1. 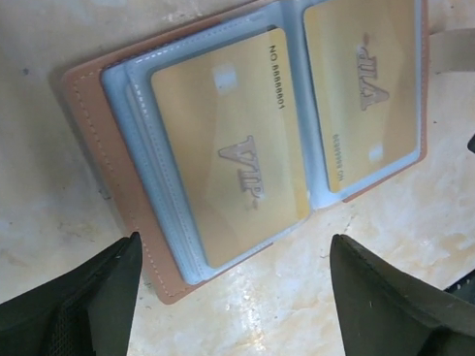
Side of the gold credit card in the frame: right.
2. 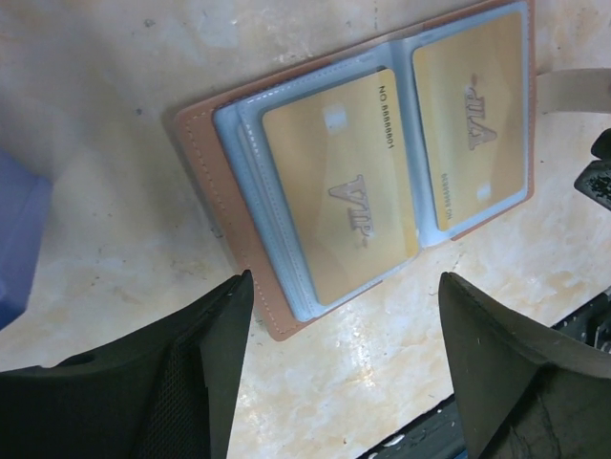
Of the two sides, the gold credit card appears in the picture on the right.
